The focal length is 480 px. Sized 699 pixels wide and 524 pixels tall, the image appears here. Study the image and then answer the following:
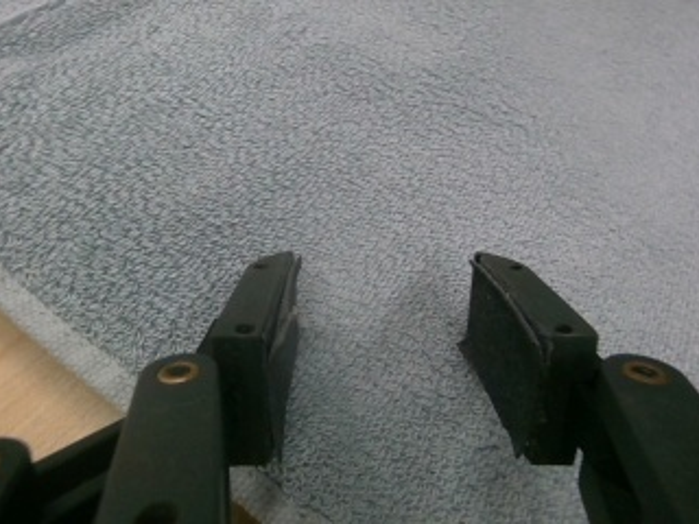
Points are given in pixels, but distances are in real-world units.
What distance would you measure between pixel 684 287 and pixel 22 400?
194 millimetres

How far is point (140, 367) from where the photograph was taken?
94 millimetres

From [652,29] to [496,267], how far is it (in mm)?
212

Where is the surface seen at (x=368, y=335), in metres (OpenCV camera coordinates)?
(0.004, 0.017, 0.112)

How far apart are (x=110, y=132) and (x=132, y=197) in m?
0.027

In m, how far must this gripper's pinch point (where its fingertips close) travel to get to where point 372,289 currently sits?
0.009

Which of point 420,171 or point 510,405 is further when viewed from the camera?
point 420,171

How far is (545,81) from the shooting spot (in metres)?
0.195

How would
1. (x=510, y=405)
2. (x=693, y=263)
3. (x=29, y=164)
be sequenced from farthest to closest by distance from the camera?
(x=693, y=263)
(x=29, y=164)
(x=510, y=405)

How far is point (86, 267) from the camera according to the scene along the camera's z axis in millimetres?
103

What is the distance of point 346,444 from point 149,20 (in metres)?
0.157

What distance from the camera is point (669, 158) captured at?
0.190 meters

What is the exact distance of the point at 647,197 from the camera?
177 millimetres

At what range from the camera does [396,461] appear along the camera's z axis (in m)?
0.096

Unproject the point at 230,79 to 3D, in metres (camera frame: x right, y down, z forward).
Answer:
(-0.041, -0.063, 0.161)

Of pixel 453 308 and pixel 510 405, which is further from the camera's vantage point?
pixel 453 308

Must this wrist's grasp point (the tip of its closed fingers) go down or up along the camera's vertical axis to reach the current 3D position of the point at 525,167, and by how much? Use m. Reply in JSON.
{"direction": "up", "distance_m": 0.042}

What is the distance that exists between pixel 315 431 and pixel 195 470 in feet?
0.154

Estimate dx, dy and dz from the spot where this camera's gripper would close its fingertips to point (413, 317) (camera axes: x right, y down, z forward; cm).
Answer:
(0.9, 0.6, 0.6)

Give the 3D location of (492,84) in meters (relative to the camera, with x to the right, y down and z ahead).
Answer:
(0.056, -0.070, 0.187)

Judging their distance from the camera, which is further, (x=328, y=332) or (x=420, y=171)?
(x=420, y=171)

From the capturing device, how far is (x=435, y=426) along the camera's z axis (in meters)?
0.101

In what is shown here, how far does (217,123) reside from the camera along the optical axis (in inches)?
5.82

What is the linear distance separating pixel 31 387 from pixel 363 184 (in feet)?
0.337

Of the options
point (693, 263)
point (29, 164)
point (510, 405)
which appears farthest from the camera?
point (693, 263)

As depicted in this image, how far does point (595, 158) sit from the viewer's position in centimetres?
18.1

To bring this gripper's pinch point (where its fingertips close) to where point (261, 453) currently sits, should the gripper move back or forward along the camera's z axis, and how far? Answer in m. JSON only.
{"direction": "back", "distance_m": 0.039}
